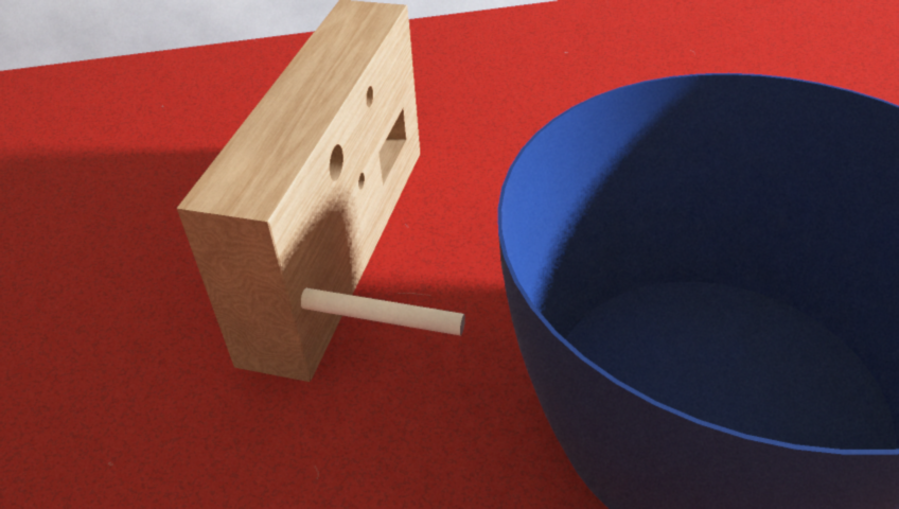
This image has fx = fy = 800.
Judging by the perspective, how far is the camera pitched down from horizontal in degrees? 43
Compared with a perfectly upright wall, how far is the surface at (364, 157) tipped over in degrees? 0
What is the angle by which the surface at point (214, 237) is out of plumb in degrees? 0
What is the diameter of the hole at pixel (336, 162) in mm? 15
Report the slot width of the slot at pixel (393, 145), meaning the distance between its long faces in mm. 20
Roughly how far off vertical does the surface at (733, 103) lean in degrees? 4
